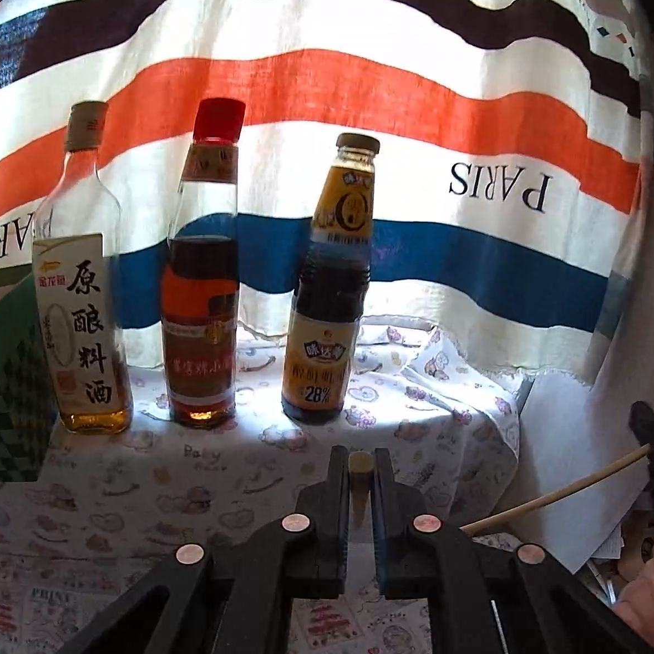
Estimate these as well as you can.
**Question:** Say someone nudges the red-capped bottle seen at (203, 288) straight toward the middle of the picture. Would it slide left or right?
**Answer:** right

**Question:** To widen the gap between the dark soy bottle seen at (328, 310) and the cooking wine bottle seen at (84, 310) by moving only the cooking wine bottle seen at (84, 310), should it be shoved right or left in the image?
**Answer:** left

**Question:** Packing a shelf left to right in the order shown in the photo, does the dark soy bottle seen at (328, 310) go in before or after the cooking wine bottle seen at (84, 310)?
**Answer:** after

